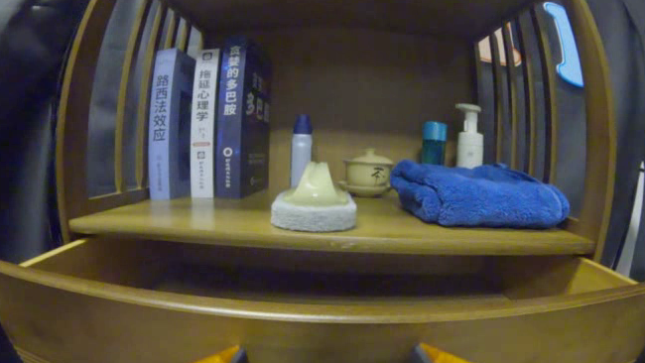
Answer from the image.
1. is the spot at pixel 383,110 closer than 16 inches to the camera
No
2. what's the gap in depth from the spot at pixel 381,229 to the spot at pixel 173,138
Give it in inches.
About 5.8 inches
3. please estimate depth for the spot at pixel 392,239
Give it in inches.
About 9.5 inches
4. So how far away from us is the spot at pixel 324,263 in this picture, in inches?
About 17.4 inches
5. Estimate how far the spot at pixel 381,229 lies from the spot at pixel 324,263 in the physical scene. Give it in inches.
About 7.7 inches
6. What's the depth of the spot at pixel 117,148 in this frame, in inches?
About 13.6 inches
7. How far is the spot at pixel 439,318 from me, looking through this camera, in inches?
About 5.1 inches
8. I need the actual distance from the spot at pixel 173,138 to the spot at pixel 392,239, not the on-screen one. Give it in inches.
About 13.3 inches
